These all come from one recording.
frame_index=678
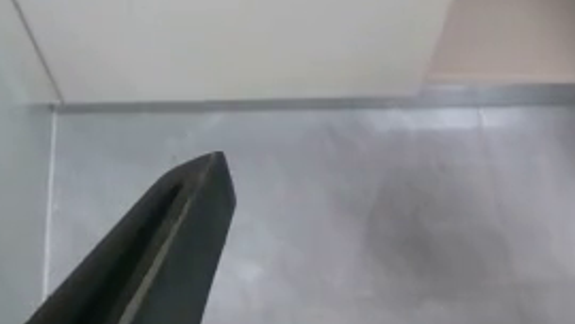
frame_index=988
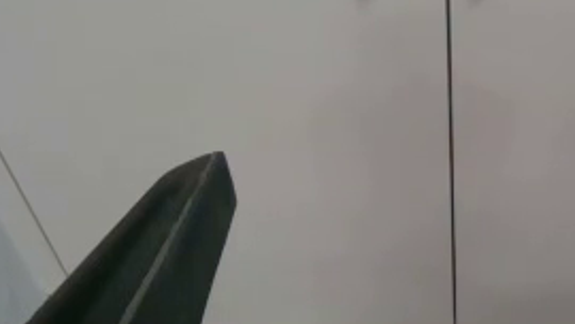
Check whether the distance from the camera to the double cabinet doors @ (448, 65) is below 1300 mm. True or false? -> true
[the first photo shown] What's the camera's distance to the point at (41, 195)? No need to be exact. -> Somewhere near 806 mm.
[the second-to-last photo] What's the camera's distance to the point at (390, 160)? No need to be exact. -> Roughly 903 mm.
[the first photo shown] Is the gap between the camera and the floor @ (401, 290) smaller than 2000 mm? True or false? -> true
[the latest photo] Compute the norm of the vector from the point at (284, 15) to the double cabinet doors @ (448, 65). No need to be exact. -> 124 mm
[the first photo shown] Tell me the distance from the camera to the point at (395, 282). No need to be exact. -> The point at (395, 282) sits about 836 mm away.
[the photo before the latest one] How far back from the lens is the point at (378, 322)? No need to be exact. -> Roughly 815 mm from the viewpoint.
